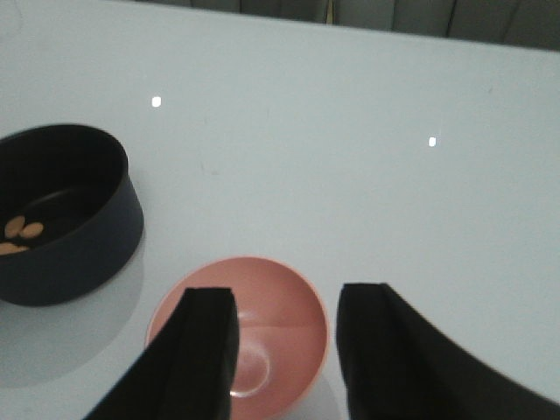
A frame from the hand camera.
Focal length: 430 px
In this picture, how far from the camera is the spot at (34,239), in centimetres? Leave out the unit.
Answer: 45.7
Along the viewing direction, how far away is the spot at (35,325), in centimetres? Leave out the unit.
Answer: 39.6
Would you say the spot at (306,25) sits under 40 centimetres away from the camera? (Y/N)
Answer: N
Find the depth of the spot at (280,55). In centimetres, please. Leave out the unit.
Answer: 72.9
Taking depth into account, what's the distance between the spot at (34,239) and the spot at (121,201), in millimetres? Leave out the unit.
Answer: 133
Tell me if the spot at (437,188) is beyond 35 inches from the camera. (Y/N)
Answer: N
